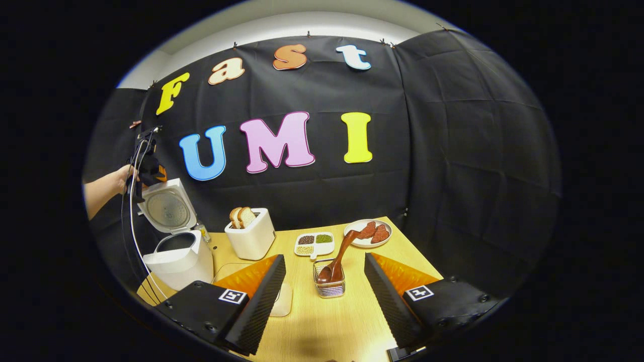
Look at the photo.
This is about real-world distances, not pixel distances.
The estimated distance from the spot at pixel (418, 210) to the spot at pixel (352, 125) is 70.1 centimeters.
The 3D distance between the spot at pixel (359, 117) and the spot at pixel (377, 204) comes to 57.1 centimeters.
The spot at pixel (207, 116) and the spot at pixel (397, 97) are 111.1 centimeters apart.
The spot at pixel (377, 204) sits 90.7 centimeters from the camera.
The camera is separated from the spot at pixel (445, 176) by 65.5 centimeters.
